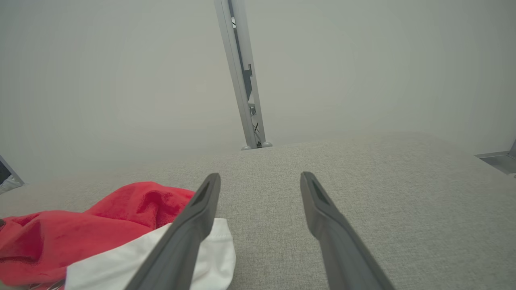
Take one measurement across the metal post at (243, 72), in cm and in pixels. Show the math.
True size ≈ 7.6 cm
Edges: (230, 75), (255, 70)
Size in the image = √((255 - 230)² + (75 - 70)²) = 25 px
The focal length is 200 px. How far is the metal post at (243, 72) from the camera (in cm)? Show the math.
Depth = focal length × true size / size in the image = 200 × 7.6 / 25 = 60.8 cm
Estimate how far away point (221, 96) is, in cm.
63.7
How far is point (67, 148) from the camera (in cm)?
72.4
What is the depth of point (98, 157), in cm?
74.4
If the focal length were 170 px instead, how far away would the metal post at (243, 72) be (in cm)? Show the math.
Depth = focal length × true size / size in the image = 170 × 7.6 / 25 = 51.7 cm
